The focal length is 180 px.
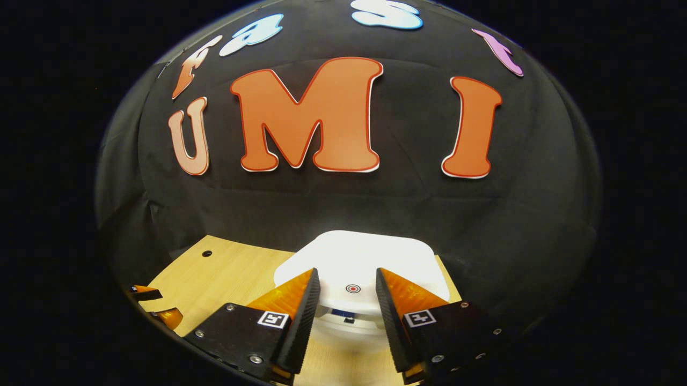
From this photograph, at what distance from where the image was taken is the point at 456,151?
1.056 feet

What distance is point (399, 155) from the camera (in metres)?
0.35

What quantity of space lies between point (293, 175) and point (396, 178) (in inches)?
9.61

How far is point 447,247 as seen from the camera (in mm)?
521

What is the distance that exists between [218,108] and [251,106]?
117mm

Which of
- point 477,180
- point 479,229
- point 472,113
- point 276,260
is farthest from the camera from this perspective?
point 276,260

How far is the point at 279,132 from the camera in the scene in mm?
325

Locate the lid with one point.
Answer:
[370, 254]

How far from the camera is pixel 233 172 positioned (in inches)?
15.80

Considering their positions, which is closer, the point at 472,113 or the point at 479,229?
the point at 472,113

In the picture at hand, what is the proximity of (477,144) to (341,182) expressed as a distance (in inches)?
14.09

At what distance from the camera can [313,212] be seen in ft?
1.54

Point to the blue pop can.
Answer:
[338, 312]

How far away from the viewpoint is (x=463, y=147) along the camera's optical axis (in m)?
0.31

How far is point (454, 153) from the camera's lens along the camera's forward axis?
1.064 feet

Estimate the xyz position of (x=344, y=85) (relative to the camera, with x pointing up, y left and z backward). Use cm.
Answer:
(24.5, 0.0, -26.2)

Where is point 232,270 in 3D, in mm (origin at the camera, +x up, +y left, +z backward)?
(-308, 419, -483)

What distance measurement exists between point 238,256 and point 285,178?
0.46 meters

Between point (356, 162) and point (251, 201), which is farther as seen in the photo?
point (251, 201)
